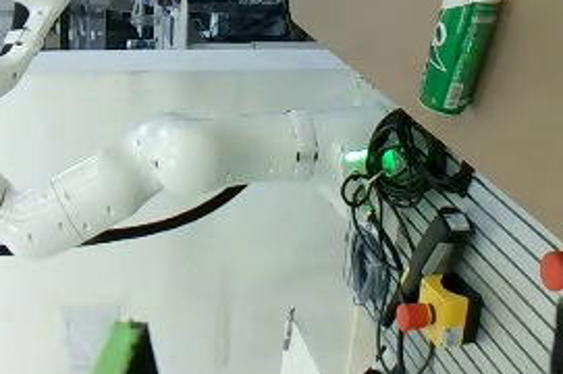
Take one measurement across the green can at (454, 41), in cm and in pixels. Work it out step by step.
Physical size ~ 5.3 cm
Edge pixels: (433, 35), (487, 50)
Apparent size = sqrt((487 - 433)**2 + (50 - 35)**2) = 56 px
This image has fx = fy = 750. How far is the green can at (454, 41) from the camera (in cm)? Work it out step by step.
Distance from the camera = focal length * physical size / apparent size = 750 * 5.3 / 56 = 71.0 cm
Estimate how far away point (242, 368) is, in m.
2.201
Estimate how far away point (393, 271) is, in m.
1.151
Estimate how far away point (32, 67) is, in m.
1.945
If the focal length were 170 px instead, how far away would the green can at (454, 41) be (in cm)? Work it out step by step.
Distance from the camera = focal length * physical size / apparent size = 170 * 5.3 / 56 = 16.1 cm
